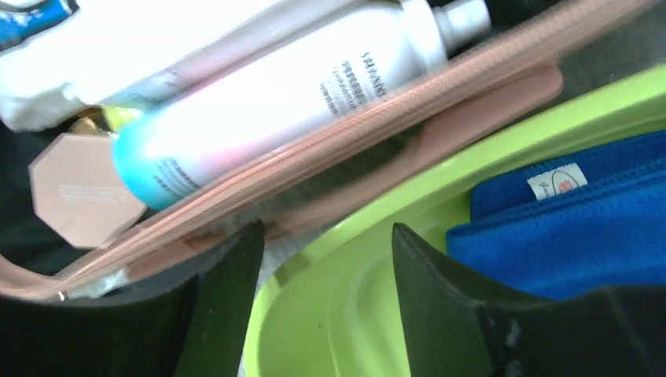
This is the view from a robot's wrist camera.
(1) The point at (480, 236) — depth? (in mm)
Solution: 173 mm
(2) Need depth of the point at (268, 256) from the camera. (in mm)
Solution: 242 mm
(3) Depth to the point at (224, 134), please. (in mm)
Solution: 126 mm
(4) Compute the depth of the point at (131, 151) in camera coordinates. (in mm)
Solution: 131 mm
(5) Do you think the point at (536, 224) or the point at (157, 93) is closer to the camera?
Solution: the point at (157, 93)
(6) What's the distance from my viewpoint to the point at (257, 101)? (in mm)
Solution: 124 mm
